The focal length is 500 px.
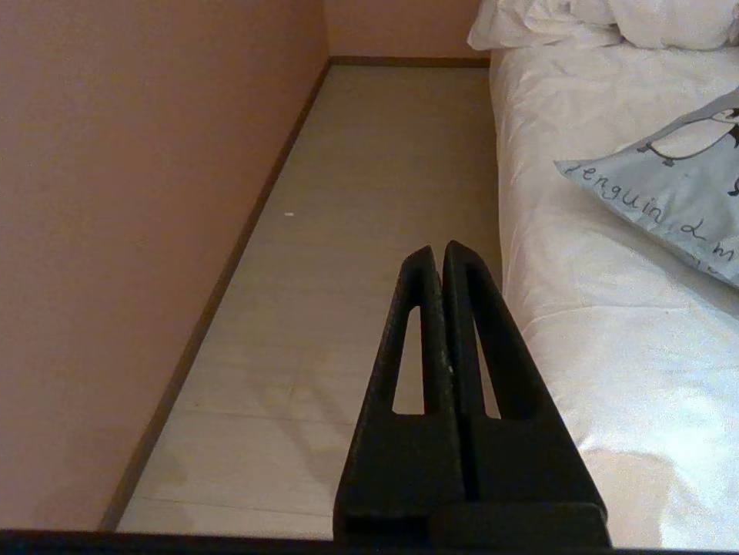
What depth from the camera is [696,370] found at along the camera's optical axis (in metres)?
0.489

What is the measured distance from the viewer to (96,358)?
0.891m

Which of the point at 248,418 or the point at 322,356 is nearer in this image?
the point at 248,418

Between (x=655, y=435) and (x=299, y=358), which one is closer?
(x=655, y=435)

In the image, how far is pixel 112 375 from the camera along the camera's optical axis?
0.936 meters

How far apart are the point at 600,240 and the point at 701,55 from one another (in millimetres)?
706

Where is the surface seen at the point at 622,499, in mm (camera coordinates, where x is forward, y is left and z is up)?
(449, -235, -206)

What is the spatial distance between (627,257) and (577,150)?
251mm

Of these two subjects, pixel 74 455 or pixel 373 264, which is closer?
pixel 74 455

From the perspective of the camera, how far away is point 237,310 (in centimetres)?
133.6

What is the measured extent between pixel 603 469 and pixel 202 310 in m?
1.025

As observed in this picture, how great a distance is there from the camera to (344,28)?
2286 millimetres

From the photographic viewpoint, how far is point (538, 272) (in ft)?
2.083

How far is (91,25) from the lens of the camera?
0.832 m

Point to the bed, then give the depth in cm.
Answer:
[633, 370], 50.0 cm

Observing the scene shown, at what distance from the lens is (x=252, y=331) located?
1284 millimetres

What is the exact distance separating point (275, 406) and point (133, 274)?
1.346 ft

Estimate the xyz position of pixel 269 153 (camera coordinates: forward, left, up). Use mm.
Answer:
(1638, 321, 397)
